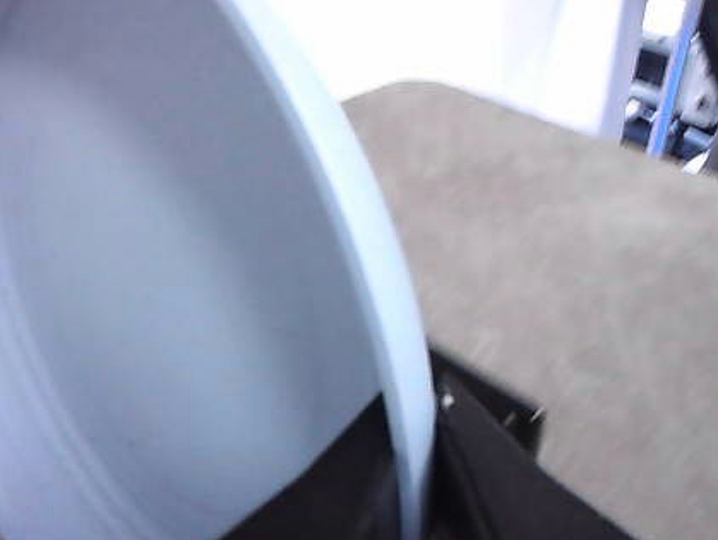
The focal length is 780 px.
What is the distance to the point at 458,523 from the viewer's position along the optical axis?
9.8 cm

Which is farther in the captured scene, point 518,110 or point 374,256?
point 518,110

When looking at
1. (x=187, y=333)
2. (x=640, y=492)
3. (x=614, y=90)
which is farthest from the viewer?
(x=614, y=90)

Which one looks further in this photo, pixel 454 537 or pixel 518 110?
pixel 518 110

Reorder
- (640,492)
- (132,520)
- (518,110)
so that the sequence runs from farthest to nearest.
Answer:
(518,110)
(640,492)
(132,520)

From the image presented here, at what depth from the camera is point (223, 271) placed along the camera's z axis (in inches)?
6.50

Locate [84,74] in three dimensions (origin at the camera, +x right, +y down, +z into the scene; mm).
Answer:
(-58, -41, 170)

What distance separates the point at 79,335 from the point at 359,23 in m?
0.667

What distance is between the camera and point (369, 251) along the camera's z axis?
9.9 cm

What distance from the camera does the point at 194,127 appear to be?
15.4 cm

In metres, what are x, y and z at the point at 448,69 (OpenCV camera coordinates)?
(0.111, -0.250, 0.956)

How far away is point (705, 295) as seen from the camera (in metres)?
0.557

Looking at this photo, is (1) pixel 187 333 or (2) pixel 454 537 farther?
(1) pixel 187 333

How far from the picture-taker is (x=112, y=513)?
210mm

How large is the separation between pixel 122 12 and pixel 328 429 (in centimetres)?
9.0

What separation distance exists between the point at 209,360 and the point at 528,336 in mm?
371

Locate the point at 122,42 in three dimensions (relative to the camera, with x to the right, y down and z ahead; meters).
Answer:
(-0.046, -0.045, 0.157)

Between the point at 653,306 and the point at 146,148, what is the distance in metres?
0.462

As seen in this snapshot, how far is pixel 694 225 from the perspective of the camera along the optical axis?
637 millimetres

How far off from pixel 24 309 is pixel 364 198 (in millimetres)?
145

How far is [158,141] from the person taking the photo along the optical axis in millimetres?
163

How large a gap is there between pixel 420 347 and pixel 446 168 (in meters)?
0.617

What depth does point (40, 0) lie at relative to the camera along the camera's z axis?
0.167 m
